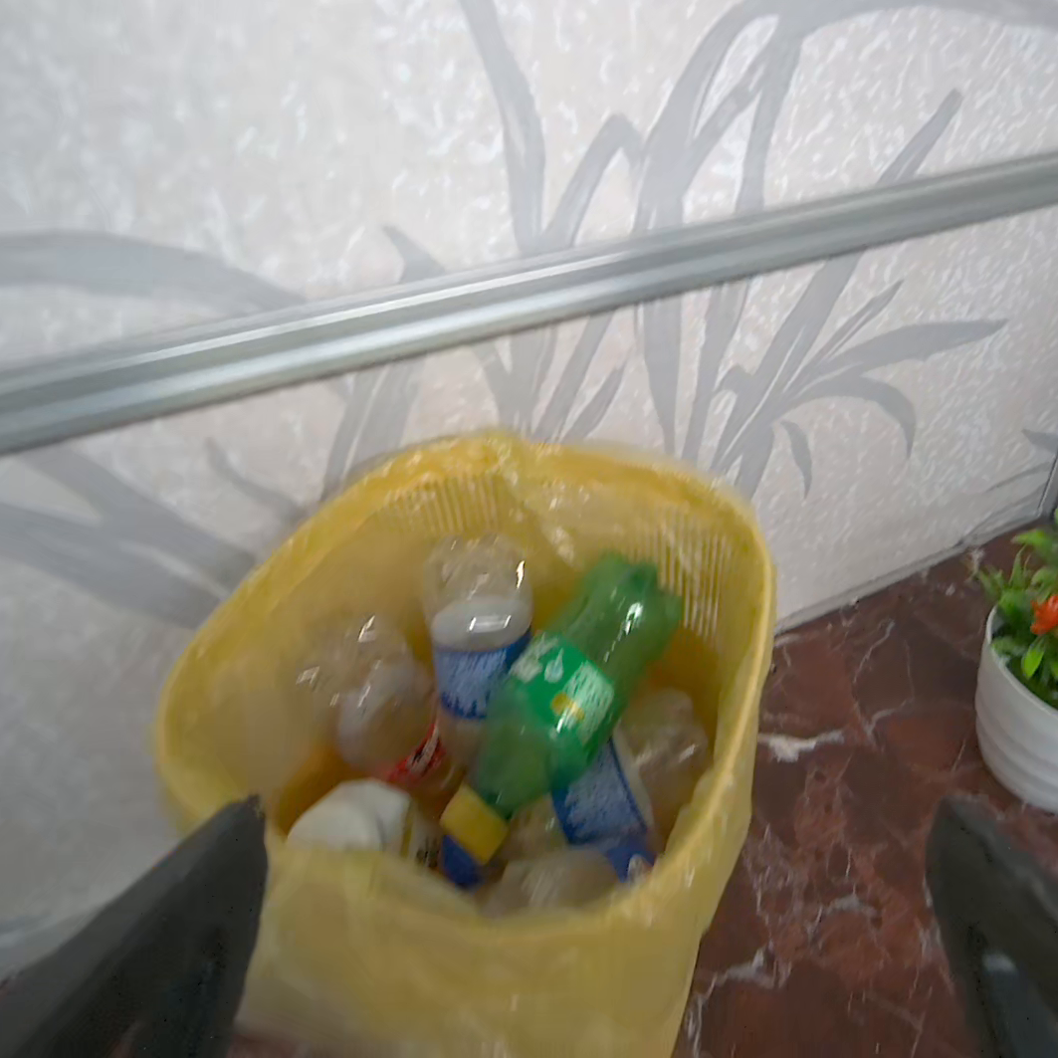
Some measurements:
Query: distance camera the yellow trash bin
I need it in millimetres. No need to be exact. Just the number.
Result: 204
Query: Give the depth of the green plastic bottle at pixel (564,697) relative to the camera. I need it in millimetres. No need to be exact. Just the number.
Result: 338
